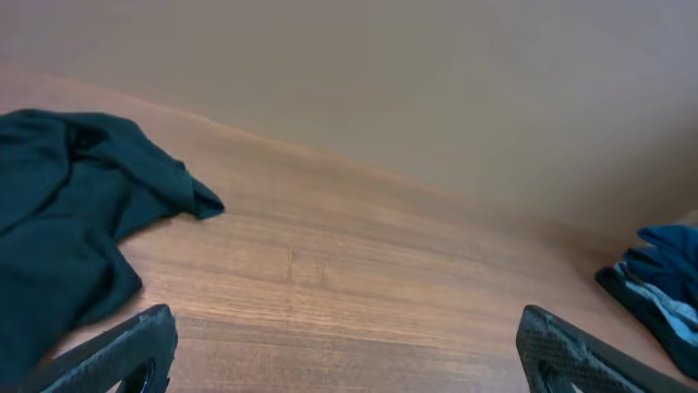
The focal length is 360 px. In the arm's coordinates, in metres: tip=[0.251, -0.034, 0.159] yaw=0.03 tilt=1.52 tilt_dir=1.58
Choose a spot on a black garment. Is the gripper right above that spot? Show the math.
Black garment: at (93, 183)
Where the gripper would land: below the image
Error right in the image ≈ -0.185 m
Error up in the image ≈ 0.211 m
Image right, in the arm's axes = (cos(yaw), sin(yaw)) = (cos(0.03), sin(0.03)) = (1.000, 0.030)
Image up, in the arm's axes = (-sin(yaw), cos(yaw)) = (-0.030, 1.000)
Move = error right × image right + error up × image up = -0.185 × (1.000, 0.030) + 0.211 × (-0.030, 1.000) = (-0.191, 0.205) m
New position = tip + move = (0.251, -0.034) + (-0.191, 0.205) = (0.060, 0.171) m
Length of the move = √((-0.191)² + 0.205²) = 0.280 m
Lined up (within 0.02 m)? 0.280 ≥ 0.02, so no
